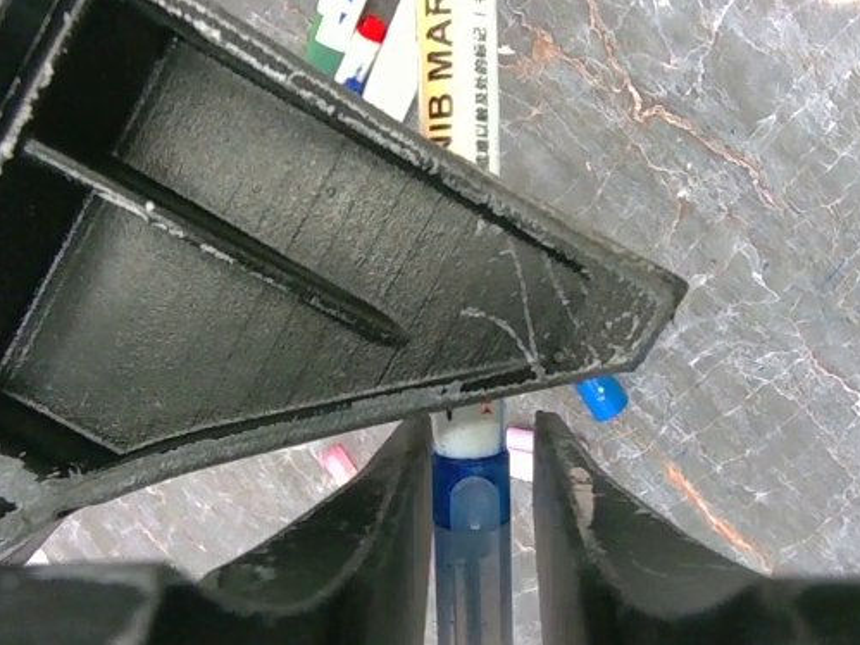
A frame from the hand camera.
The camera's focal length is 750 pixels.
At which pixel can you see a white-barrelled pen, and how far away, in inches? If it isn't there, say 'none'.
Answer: (466, 430), 4.9 inches
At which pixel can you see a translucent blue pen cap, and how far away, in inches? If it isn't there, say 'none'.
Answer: (473, 556), 5.1 inches
